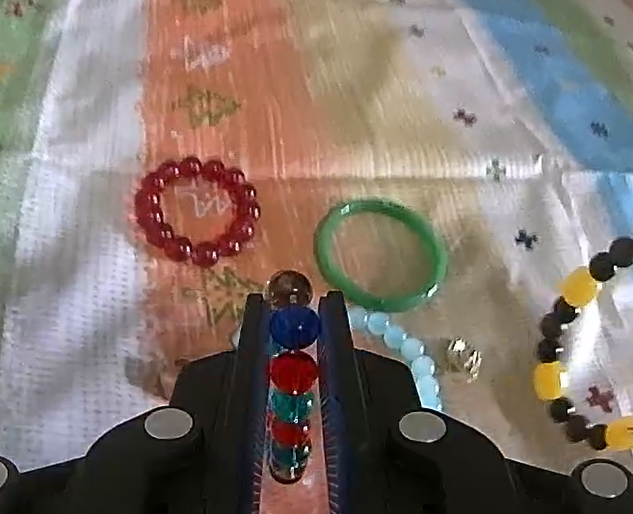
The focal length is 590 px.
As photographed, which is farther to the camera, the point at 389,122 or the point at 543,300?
the point at 389,122

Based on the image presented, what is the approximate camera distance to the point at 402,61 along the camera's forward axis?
0.45 metres

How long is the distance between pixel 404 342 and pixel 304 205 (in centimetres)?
9.8

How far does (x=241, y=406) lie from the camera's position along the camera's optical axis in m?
0.09

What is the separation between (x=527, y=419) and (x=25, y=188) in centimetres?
29.0

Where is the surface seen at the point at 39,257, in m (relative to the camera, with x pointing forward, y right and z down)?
(0.269, -0.136, 0.003)

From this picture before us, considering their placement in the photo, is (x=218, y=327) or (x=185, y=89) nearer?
(x=218, y=327)

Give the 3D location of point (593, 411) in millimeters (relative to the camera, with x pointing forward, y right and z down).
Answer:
(291, 150, 88)

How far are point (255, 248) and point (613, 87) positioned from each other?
43.4 centimetres

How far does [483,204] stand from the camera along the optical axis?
0.37m

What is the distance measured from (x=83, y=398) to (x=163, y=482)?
0.18 metres

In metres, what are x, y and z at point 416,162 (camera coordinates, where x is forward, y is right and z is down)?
(0.379, 0.066, -0.061)

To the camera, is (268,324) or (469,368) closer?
(268,324)

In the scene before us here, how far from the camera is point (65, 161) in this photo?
309 mm

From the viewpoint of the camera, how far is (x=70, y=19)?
15.24 inches

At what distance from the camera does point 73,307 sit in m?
0.26

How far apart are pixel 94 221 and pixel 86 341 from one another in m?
0.07

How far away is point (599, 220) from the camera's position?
0.39m

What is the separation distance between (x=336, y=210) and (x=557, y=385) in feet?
0.52

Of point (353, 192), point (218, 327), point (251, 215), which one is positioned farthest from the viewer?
point (353, 192)

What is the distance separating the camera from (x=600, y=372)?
31.1 cm

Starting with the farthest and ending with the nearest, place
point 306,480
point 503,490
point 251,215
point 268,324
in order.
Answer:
point 251,215, point 306,480, point 268,324, point 503,490

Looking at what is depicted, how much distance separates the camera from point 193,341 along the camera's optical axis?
0.886 feet
